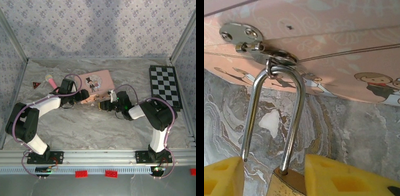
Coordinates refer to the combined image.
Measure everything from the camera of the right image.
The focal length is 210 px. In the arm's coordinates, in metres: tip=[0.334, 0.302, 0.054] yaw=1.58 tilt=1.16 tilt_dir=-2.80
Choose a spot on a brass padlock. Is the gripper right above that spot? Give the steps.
Brass padlock: at (285, 193)
Spot straight below the gripper: (295, 172)
Offset right in the image ≈ -0.006 m
Offset up in the image ≈ -0.009 m
Image right, in the arm's axes = (cos(yaw), sin(yaw)) = (cos(1.58), sin(1.58)) = (-0.009, 1.000)
Image up, in the arm's axes = (-sin(yaw), cos(yaw)) = (-1.000, -0.009)
Move = offset right × image right + offset up × image up = -0.006 × (-0.009, 1.000) + (-0.009) × (-1.000, -0.009) = (0.009, -0.006) m
Target = tip + move = (0.334, 0.302) + (0.009, -0.006) = (0.343, 0.296) m
Length of the move = √(0.009² + (-0.006)²) = 0.011 m
Lined up (within 0.02 m)? 0.011 < 0.02, so yes
